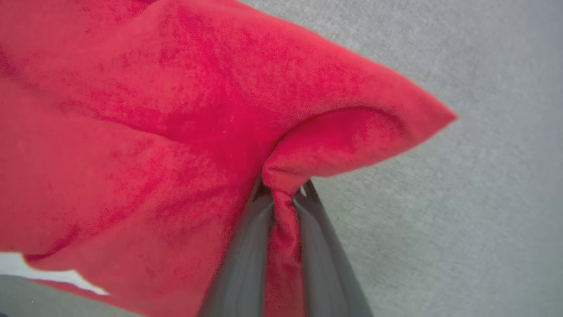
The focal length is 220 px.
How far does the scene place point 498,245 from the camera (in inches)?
6.32

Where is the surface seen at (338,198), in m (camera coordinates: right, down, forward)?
(0.034, 0.024, 0.127)

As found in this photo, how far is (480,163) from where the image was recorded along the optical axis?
0.15m

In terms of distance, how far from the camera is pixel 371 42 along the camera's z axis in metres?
0.13

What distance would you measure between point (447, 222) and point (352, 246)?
0.07 m

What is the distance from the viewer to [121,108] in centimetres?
10.1

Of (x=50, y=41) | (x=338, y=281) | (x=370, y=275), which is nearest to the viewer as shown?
(x=338, y=281)

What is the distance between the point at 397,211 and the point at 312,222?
0.09m

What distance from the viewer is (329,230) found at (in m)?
0.07

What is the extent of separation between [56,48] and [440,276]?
26.1 centimetres

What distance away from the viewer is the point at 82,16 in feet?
0.32

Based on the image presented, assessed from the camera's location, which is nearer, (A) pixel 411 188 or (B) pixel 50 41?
(B) pixel 50 41

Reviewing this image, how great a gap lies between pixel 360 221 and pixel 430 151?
68mm

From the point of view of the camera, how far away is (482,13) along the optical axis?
164 mm

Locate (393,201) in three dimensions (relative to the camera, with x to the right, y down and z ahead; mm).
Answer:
(71, 28, 135)

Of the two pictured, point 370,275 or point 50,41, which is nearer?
point 50,41

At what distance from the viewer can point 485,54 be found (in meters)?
0.16

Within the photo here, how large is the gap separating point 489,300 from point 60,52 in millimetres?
322

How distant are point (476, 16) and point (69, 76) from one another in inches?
10.65

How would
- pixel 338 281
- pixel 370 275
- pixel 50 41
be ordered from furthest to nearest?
pixel 370 275 → pixel 50 41 → pixel 338 281

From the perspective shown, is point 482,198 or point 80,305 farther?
point 482,198

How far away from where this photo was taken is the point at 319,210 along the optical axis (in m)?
0.08

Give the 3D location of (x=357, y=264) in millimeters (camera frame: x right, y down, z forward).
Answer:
(47, 67, 132)
